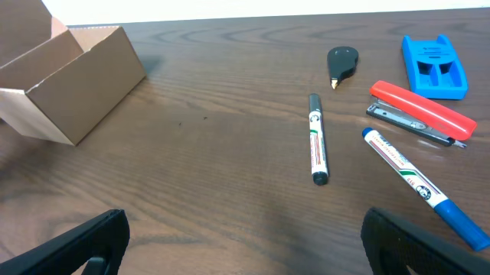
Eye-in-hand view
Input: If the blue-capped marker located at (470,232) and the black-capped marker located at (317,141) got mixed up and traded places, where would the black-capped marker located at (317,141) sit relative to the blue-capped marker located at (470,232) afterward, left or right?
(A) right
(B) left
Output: (A)
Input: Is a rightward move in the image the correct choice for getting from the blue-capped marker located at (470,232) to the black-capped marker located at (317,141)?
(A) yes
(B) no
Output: (B)
